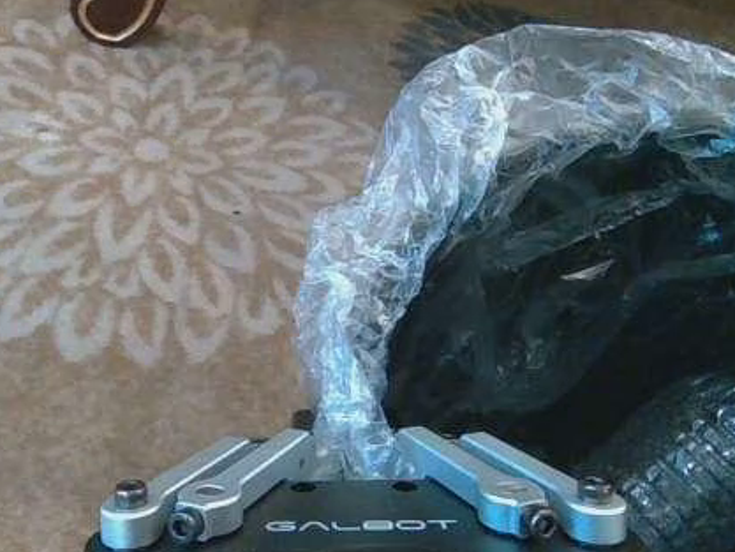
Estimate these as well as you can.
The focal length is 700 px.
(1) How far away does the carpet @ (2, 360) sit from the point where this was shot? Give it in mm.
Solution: 465 mm
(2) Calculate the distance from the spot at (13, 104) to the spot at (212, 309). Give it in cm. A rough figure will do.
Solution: 29 cm
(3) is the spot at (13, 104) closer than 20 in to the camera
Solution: no
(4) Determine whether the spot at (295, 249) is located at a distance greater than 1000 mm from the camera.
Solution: no
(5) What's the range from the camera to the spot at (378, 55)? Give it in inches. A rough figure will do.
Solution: 32 in
